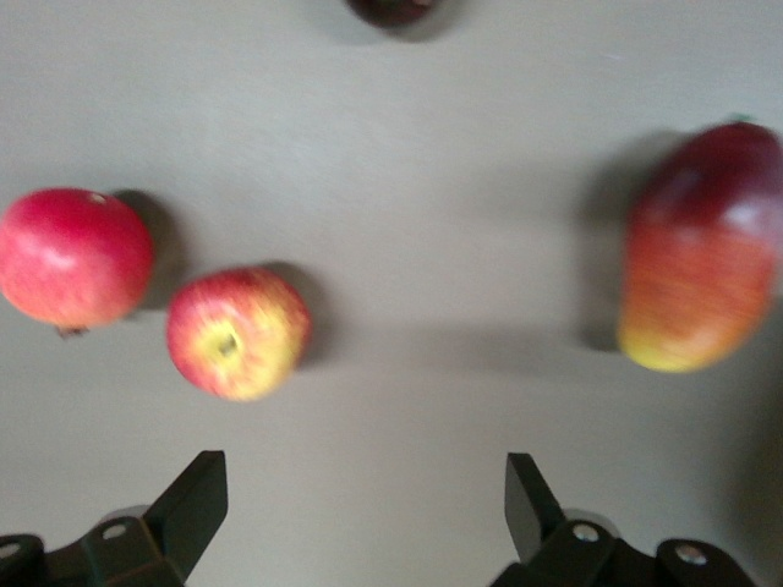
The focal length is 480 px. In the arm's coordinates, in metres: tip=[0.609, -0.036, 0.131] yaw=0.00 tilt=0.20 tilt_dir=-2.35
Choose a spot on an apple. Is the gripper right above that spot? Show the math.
Apple: pixel (235, 334)
Spot straight below the gripper: (409, 348)
Error right in the picture ≈ -0.084 m
Error up in the picture ≈ 0.026 m
Picture right, in the arm's axes = (cos(yaw), sin(yaw)) = (cos(0.00), sin(0.00)) = (1.000, 0.000)
Picture up, in the arm's axes = (-sin(yaw), cos(yaw)) = (0.000, 1.000)
Move = error right × picture right + error up × picture up = -0.084 × (1.000, 0.000) + 0.026 × (0.000, 1.000) = (-0.084, 0.026) m
Goal = tip + move = (0.609, -0.036) + (-0.084, 0.026) = (0.525, -0.010) m
Length of the move = √((-0.084)² + 0.026²) = 0.088 m
Lined up (within 0.02 m)? 0.088 ≥ 0.02, so no
